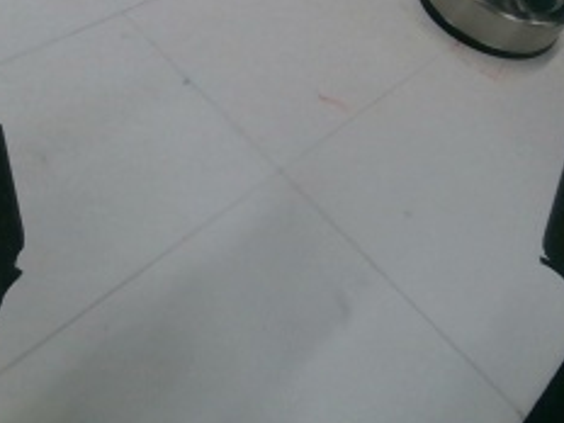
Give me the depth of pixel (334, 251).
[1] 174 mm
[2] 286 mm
[1]
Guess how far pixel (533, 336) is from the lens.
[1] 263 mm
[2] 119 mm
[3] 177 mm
[3]
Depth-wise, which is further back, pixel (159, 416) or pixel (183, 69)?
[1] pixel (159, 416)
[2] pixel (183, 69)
[2]
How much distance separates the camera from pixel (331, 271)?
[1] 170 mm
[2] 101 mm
[1]
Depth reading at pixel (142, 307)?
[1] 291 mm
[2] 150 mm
[2]
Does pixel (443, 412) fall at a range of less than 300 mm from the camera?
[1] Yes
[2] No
[1]
